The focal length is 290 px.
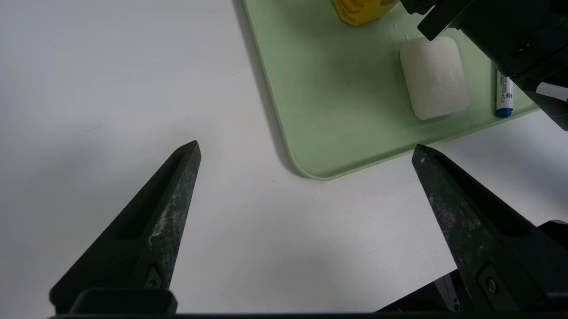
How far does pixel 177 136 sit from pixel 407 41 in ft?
0.883

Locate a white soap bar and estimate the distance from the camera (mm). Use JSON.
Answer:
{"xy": [434, 78], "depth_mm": 294}

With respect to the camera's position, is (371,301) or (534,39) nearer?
(534,39)

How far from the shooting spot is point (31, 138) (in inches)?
8.28

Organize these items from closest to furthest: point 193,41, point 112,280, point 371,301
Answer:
1. point 112,280
2. point 193,41
3. point 371,301

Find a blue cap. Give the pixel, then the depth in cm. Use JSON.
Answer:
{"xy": [504, 113], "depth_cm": 34.3}

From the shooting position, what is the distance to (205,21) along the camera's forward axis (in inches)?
10.17

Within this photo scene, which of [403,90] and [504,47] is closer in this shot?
[504,47]

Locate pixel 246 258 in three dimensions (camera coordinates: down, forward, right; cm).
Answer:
(8.4, 24.9, -3.2)

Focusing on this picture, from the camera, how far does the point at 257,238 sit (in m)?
0.253

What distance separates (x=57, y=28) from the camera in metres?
0.223

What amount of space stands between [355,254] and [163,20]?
279 millimetres

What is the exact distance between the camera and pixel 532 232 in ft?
0.260

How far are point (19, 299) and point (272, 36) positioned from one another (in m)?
0.288

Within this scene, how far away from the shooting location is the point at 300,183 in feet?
0.888

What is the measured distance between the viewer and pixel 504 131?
357mm

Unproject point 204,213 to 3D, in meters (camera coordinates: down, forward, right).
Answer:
(0.044, 0.242, -0.067)

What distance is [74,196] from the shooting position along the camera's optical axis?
0.706ft

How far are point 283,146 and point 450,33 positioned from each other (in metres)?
0.258
